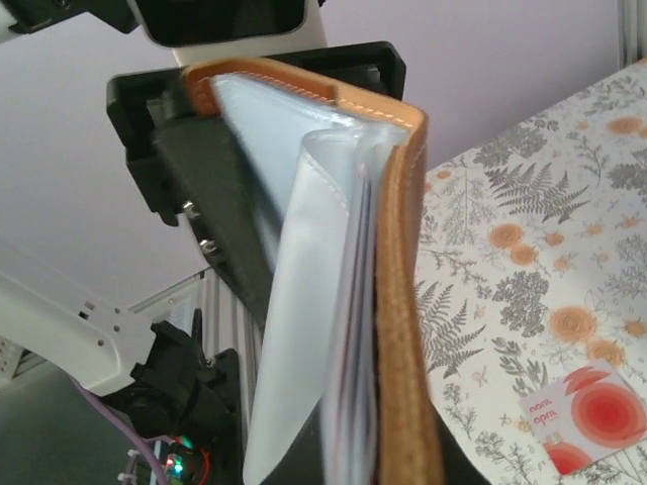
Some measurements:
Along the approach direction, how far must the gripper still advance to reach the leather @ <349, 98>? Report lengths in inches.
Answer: Roughly 1.7 in.
